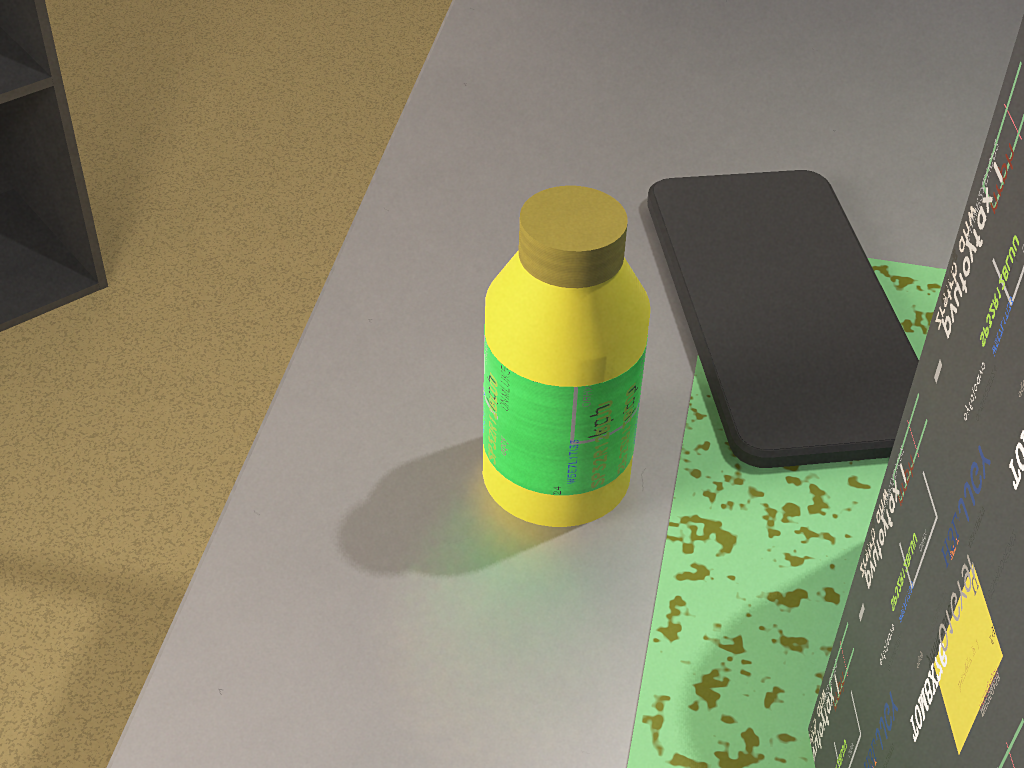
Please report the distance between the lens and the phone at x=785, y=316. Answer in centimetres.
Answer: 51.4 cm
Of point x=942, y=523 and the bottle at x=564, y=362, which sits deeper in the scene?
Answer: the bottle at x=564, y=362
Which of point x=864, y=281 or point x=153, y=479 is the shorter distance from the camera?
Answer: point x=864, y=281
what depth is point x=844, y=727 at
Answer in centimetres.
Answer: 36.0 cm
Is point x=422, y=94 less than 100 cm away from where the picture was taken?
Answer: yes
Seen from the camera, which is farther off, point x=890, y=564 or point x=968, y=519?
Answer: point x=890, y=564
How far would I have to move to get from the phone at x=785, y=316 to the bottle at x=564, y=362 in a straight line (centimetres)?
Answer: 14.0 cm
